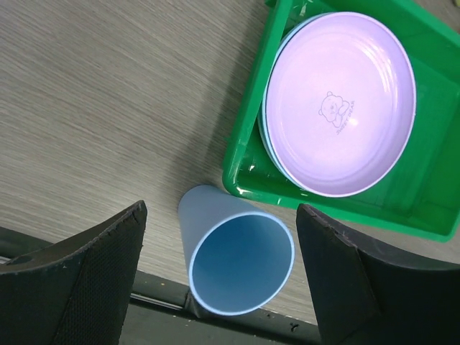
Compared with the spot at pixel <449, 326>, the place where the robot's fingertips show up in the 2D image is higher.
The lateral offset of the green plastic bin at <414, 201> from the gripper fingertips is 29.9 cm right.
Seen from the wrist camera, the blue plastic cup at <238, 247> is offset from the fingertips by 1.2 cm right.
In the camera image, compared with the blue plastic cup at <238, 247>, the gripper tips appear higher.
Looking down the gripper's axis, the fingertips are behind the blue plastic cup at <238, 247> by 4.2 cm.
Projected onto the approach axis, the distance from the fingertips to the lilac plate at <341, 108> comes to 20.6 cm.
